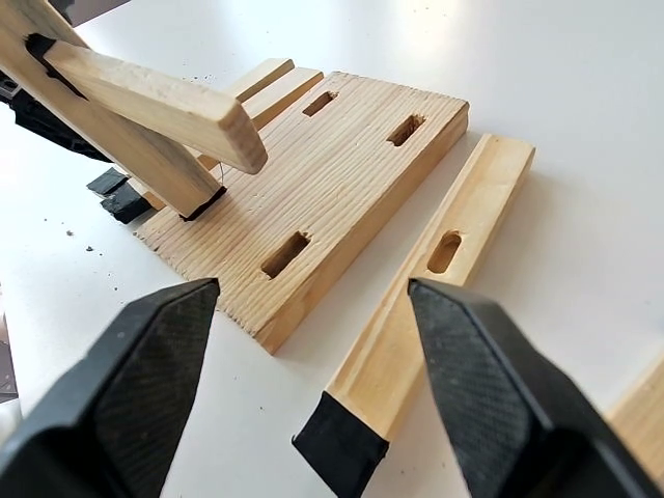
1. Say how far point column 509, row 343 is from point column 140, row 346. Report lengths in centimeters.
7.2
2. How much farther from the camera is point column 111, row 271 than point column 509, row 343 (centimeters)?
16.4
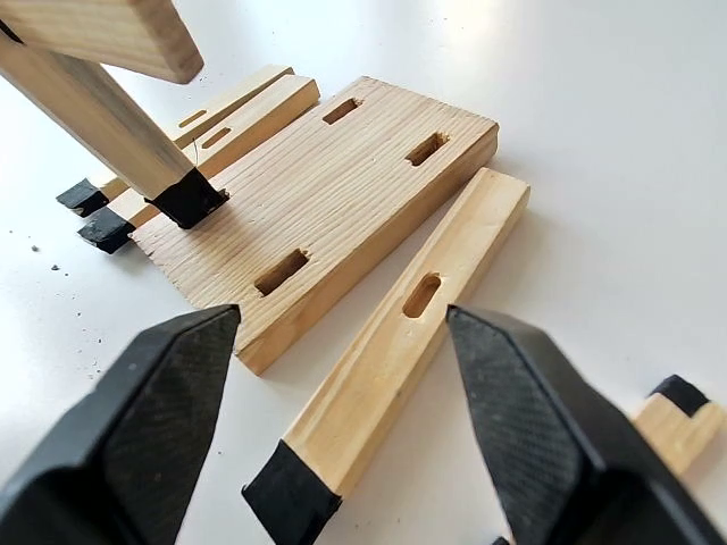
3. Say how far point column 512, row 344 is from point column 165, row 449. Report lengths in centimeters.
6.9
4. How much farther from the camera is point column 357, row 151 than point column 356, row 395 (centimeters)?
7.3
